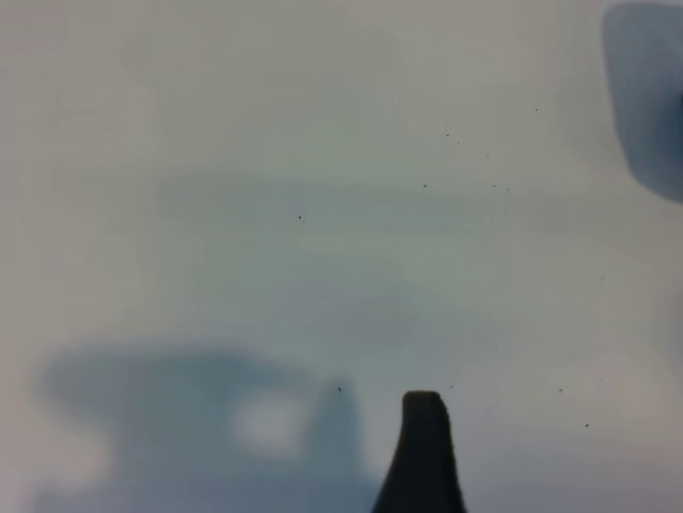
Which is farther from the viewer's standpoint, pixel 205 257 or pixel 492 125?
pixel 492 125

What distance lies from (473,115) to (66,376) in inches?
11.01

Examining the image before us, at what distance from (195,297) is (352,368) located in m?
0.088

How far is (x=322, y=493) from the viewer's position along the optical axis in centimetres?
25.0

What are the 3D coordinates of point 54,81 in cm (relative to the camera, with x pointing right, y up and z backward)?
(-17.6, 9.6, -33.3)

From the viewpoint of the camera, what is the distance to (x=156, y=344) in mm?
270

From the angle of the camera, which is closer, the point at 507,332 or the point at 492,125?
the point at 507,332

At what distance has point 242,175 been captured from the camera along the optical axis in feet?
1.044

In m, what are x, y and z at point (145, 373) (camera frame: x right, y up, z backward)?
(-0.096, -0.062, -0.264)

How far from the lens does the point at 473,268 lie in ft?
1.017

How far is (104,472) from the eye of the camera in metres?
0.245

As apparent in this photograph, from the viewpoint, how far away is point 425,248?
312 mm

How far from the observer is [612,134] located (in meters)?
0.371

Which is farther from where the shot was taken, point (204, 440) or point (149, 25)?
point (149, 25)

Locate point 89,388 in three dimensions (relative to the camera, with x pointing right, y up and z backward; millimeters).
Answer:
(-121, -68, -258)

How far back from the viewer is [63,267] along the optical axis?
0.922 ft

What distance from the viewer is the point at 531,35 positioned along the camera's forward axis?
1.355 feet

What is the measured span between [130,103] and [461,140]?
0.671 feet

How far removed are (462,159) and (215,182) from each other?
0.497ft

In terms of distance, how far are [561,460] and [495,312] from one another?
78 millimetres

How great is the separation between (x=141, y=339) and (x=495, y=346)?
0.590 ft
